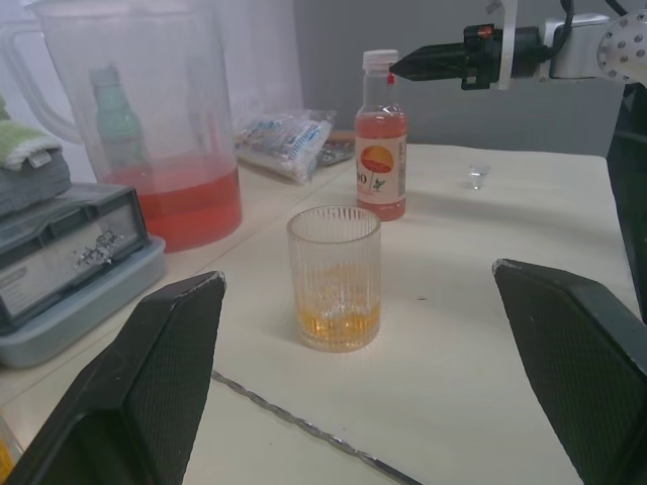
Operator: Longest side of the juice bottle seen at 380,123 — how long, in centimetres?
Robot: 19.2 cm
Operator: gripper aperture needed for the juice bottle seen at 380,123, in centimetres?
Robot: 5.7 cm
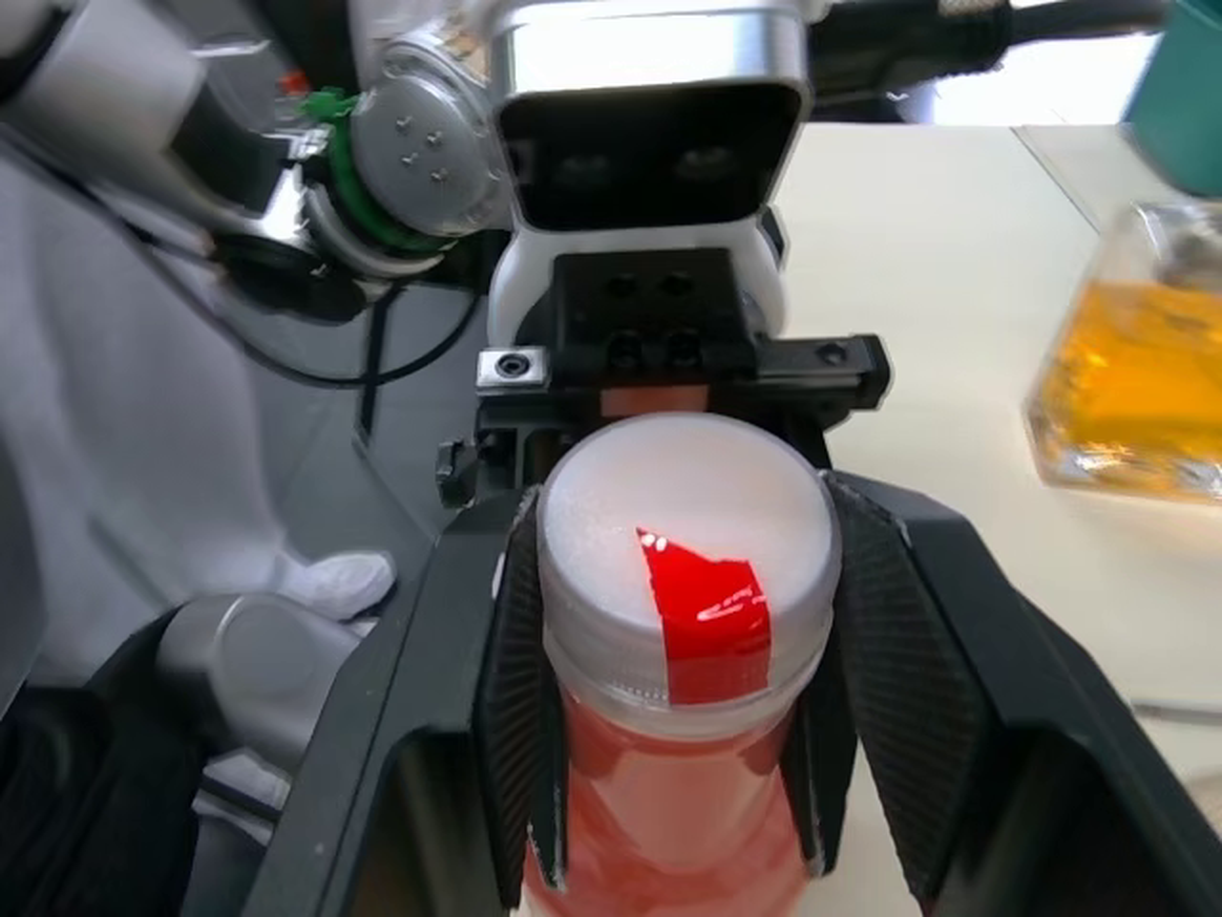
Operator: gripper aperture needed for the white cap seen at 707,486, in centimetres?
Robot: 3.3 cm
